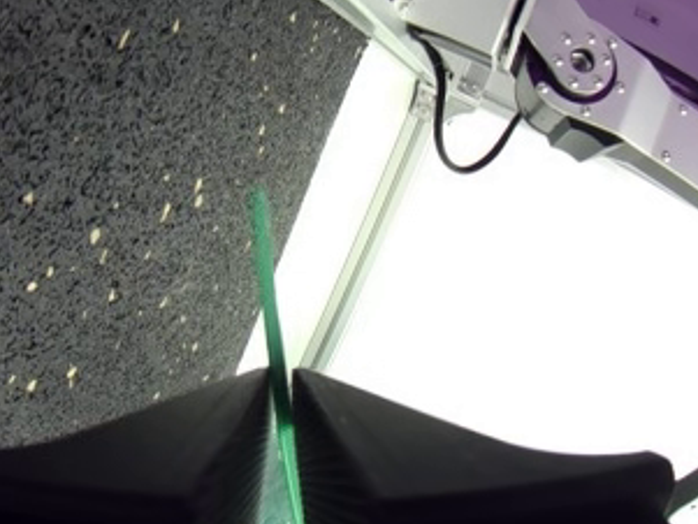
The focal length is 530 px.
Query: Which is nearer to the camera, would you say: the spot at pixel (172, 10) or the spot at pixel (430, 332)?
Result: The spot at pixel (172, 10) is closer to the camera.
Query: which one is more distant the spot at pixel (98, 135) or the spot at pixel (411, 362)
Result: The spot at pixel (411, 362) is further.
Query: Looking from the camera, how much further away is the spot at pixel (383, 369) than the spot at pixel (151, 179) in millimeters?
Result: Roughly 626 mm farther from the camera.
